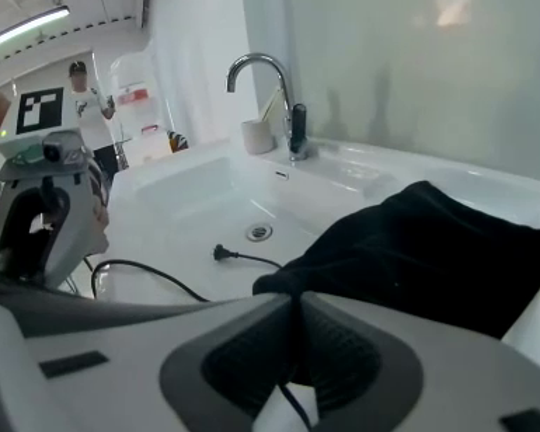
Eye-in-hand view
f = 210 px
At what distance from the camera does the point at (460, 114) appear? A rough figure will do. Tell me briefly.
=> The camera is 11 inches from the point at (460, 114).
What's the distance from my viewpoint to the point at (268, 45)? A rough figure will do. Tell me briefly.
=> Its depth is about 22 inches.
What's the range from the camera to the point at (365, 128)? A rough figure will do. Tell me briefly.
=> I'd say 19 inches.
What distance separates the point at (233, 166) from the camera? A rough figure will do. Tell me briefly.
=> That's 27 inches.
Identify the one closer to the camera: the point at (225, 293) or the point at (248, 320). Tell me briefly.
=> I'd say the point at (248, 320).
